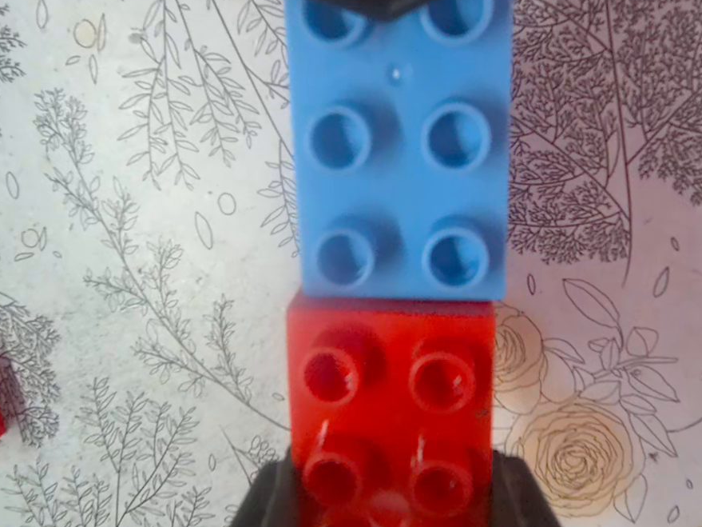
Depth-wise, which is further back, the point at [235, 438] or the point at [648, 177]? point at [235, 438]
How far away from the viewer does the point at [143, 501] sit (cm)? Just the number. 20.2
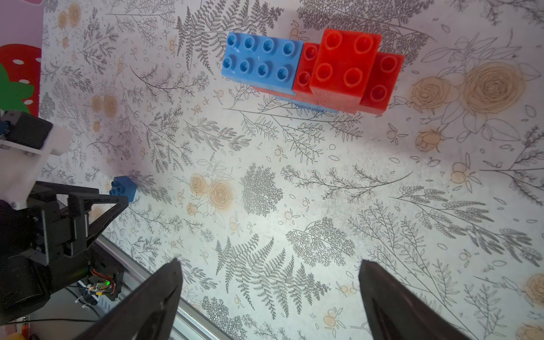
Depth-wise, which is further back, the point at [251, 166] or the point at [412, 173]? point at [251, 166]
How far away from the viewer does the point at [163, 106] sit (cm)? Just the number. 28.7
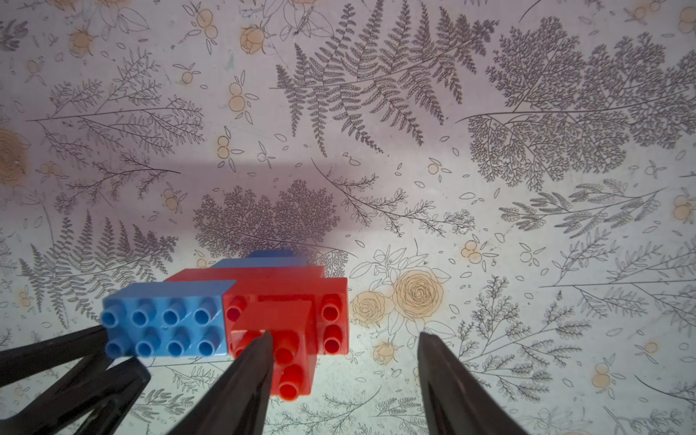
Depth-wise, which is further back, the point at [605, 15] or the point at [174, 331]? point at [605, 15]
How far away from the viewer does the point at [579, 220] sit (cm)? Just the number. 17.7
